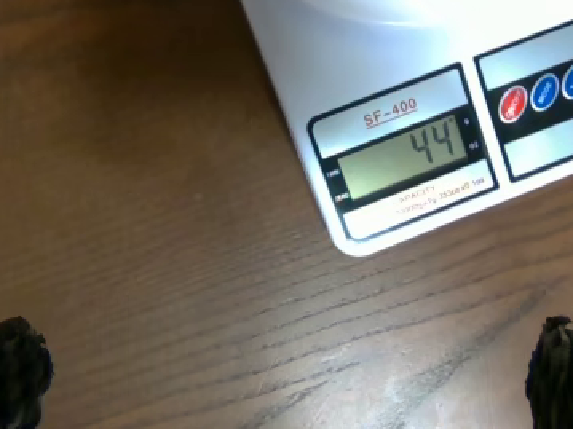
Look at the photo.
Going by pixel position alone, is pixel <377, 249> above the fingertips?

Yes.

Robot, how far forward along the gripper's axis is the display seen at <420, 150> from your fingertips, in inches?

About 4.9 inches, forward only.

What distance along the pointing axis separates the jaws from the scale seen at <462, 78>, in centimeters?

The scale seen at <462, 78>: 13.5 centimeters.

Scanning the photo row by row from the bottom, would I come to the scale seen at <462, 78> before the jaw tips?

No.

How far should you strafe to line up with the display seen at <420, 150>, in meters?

I'd say 0.052 meters right.

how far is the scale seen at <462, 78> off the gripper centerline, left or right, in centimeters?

I'd say 6.8 centimeters right.

